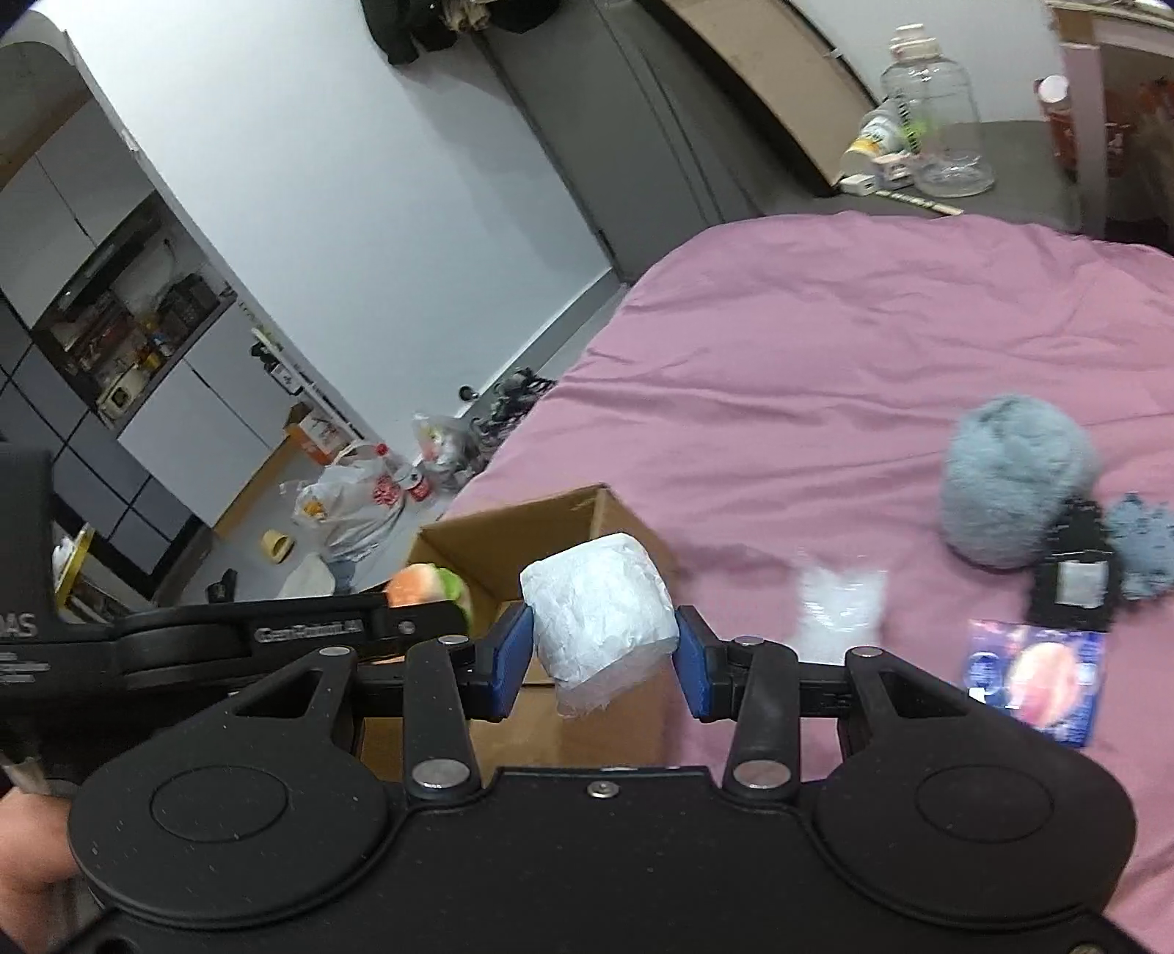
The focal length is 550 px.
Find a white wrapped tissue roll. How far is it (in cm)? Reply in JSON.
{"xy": [596, 610], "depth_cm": 13.1}
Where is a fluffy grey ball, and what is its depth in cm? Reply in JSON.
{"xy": [1017, 477], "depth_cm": 20.0}
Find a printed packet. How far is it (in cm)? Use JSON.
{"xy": [1043, 676], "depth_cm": 16.9}
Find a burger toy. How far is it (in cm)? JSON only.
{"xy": [427, 584], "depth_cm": 20.4}
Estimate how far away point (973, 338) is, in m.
0.340
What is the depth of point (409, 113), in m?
1.145
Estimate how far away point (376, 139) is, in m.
1.116
